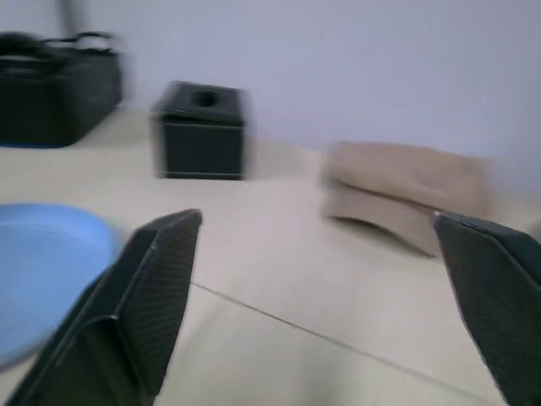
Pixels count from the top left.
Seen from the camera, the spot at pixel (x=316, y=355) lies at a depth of 23.6 cm.
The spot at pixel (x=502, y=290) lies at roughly 6.9 cm from the camera.
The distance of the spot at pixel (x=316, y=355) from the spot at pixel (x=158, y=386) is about 18.9 cm.
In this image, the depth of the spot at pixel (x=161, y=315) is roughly 7.1 cm.
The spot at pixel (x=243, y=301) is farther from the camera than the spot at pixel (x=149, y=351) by 20.9 cm.
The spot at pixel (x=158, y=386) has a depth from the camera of 7.0 cm.
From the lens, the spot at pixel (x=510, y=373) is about 6.8 cm away.
